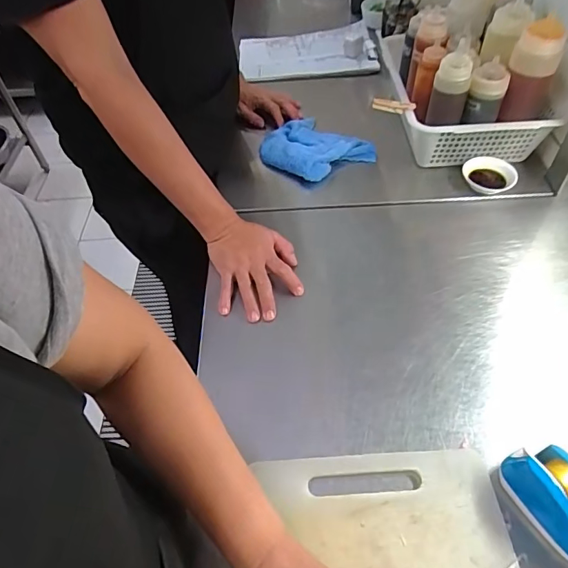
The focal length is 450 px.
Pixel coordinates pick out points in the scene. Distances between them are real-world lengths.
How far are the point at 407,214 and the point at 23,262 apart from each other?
0.638 m

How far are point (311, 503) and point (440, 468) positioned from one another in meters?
0.145

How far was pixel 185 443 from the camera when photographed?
390 mm

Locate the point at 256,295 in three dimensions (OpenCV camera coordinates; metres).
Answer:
(-0.039, 0.016, 0.630)

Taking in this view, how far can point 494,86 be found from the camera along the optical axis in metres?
0.692

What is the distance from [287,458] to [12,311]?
13.65 inches

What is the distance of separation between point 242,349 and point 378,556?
0.943 feet

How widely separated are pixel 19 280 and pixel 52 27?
1.366ft

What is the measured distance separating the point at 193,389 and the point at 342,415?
212 mm

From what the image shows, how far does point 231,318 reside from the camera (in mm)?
640

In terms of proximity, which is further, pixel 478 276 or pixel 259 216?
pixel 259 216

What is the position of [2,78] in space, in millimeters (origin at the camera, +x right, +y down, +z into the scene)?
(-1192, -871, 1894)

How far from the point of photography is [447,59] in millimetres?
710

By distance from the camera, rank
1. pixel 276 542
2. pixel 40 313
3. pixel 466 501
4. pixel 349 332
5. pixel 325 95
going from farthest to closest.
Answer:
pixel 325 95, pixel 349 332, pixel 466 501, pixel 276 542, pixel 40 313

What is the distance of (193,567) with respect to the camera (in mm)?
434

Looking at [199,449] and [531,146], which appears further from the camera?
[531,146]

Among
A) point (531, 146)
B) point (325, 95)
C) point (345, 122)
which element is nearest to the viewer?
point (531, 146)

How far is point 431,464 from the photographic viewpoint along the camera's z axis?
488 millimetres

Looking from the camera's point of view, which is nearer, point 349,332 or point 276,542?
point 276,542

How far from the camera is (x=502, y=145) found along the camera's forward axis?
0.757m

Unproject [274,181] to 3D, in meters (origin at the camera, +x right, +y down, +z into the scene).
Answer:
(-0.018, -0.202, 0.882)

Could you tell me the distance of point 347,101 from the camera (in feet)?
3.862

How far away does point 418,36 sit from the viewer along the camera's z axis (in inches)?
32.48
